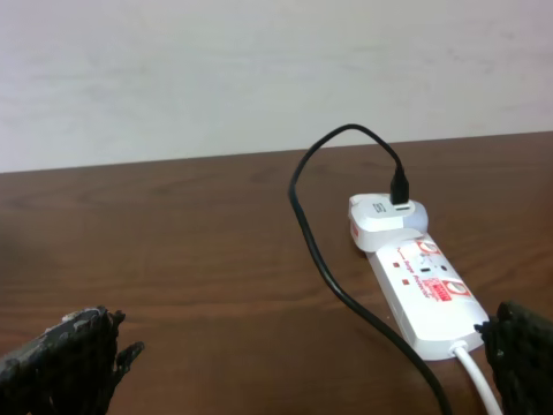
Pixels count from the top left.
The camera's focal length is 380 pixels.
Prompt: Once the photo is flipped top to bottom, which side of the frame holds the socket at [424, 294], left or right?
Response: right

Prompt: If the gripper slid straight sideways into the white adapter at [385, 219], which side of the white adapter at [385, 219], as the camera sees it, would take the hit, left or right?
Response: left

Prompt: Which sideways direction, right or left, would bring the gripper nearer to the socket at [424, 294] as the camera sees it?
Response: right

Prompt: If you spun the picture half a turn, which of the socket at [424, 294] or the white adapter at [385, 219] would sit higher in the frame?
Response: the socket

